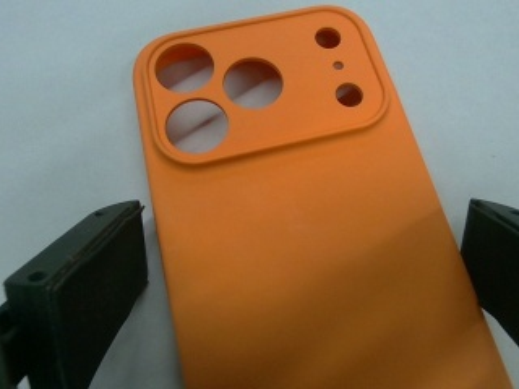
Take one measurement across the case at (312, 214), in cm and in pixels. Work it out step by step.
Actual size ≈ 7.4 cm
Opposite edges: (160, 242), (435, 193)
Size in the image = √((435 - 160)² + (242 - 193)²) = 279 px
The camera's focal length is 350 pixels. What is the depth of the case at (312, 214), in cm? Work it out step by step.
Depth = focal length · actual size / size in the image = 350 · 7.4 / 279 = 9.3 cm
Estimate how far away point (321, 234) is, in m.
0.092
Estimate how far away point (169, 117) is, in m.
0.111
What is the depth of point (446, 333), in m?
0.086
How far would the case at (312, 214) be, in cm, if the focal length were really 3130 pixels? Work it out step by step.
Depth = focal length · actual size / size in the image = 3130 · 7.4 / 279 = 83.0 cm
